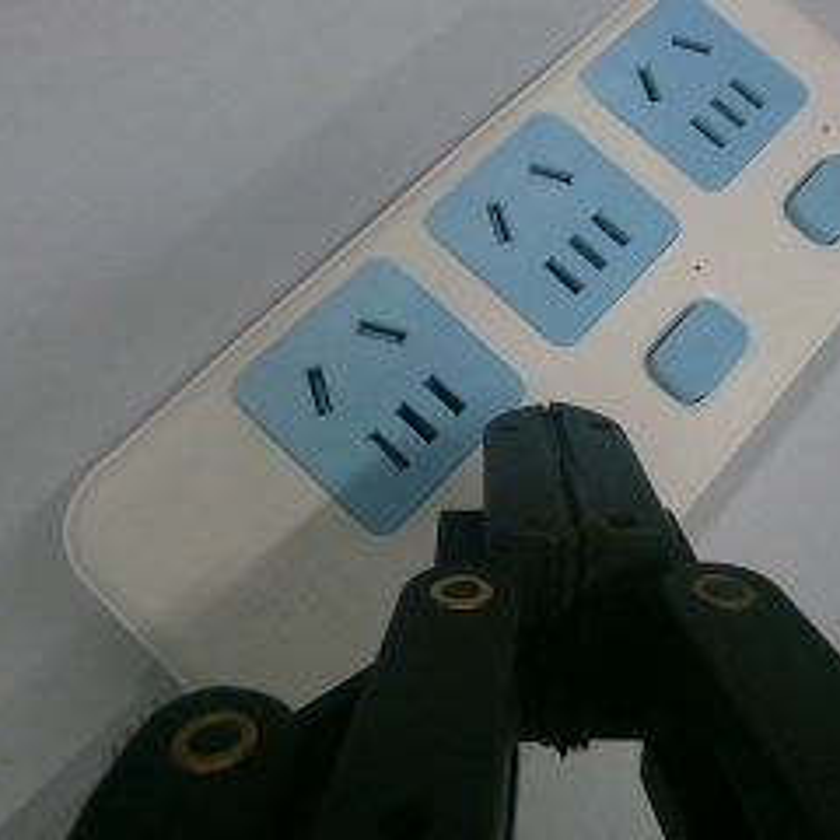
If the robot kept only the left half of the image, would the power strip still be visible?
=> no
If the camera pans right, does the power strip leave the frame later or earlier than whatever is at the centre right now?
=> later
